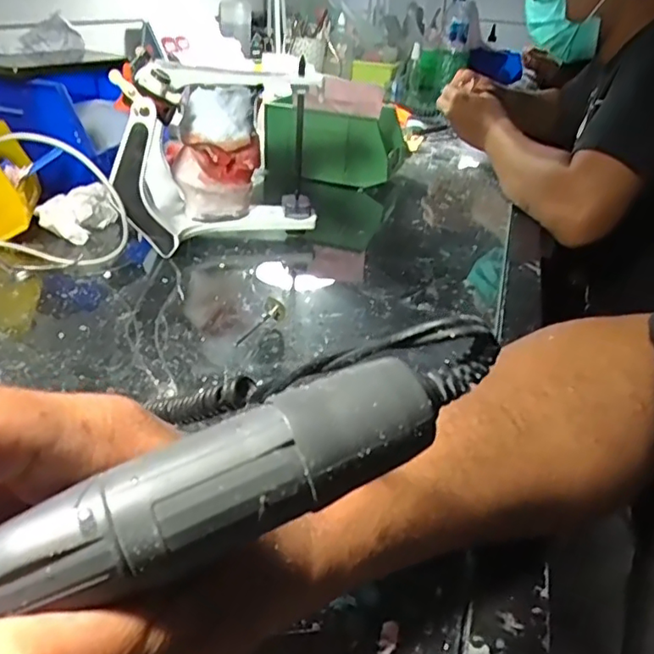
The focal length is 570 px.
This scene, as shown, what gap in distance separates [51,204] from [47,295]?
0.140 metres

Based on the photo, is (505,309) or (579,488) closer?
(579,488)

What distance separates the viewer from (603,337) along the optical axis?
0.934 ft

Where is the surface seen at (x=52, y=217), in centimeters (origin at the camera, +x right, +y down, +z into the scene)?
(-25.0, -10.0, 52.4)

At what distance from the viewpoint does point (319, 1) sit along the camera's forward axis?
5.225 ft

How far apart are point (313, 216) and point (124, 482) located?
0.466 meters

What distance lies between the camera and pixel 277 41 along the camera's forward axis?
1.494 meters

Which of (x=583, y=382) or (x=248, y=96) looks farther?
(x=248, y=96)

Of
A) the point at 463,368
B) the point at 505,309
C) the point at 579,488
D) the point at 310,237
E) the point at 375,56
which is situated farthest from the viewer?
the point at 375,56

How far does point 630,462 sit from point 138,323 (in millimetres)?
321

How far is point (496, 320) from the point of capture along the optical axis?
1.516ft

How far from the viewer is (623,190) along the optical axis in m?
0.683

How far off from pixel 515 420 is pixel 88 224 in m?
0.464

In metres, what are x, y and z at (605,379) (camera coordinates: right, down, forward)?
(0.128, 0.024, 0.264)

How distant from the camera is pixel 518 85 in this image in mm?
2379

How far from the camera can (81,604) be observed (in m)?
0.112

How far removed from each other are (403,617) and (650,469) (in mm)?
135

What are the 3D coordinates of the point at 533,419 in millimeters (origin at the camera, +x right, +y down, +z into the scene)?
(88, 39, 244)

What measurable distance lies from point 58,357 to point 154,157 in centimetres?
27.3

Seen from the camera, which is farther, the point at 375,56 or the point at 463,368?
the point at 375,56

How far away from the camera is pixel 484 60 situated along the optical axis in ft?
6.764

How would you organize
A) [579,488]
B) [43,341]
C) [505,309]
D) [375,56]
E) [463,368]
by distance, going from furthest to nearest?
1. [375,56]
2. [505,309]
3. [43,341]
4. [579,488]
5. [463,368]

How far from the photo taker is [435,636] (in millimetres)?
228
